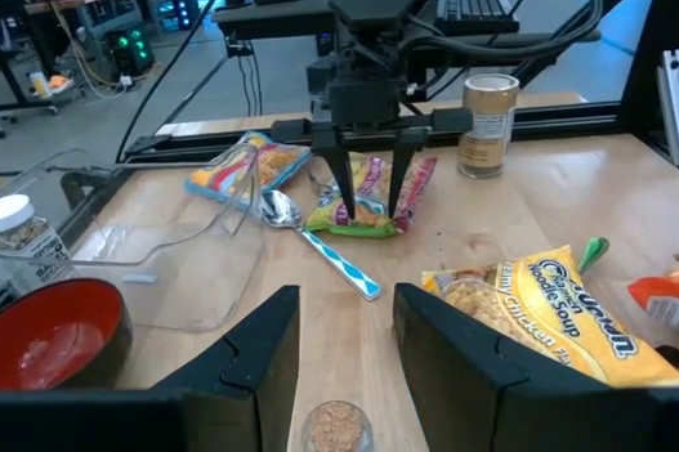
What's the distance between the gripper's fingertips and the red bowl @ (x=53, y=343) in inches? Number only. -> 12.2
Which of the two, the teal-and-white striped handle @ (x=357, y=277) or the spoon @ (x=280, y=209), is closer to the fingers of the gripper? -> teal-and-white striped handle
How far ahead, along the approach direction, is the white-capped jar @ (x=22, y=237) from the gripper fingers in inches? Number only. -> 9.5
left or right for the white-capped jar @ (x=22, y=237) -> left
